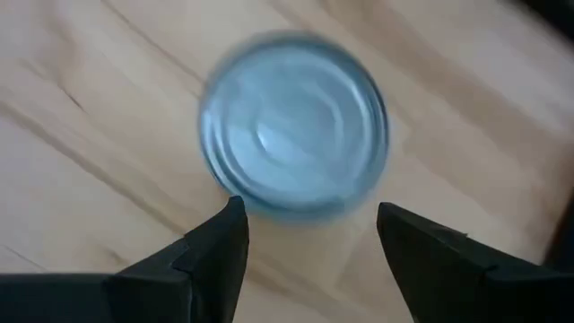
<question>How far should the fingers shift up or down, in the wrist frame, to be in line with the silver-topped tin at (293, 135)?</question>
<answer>Up 0.7 inches</answer>
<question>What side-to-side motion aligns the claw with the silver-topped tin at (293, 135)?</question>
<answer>Left 0.4 inches</answer>
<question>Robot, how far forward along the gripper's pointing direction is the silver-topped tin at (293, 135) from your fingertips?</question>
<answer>1.8 inches</answer>
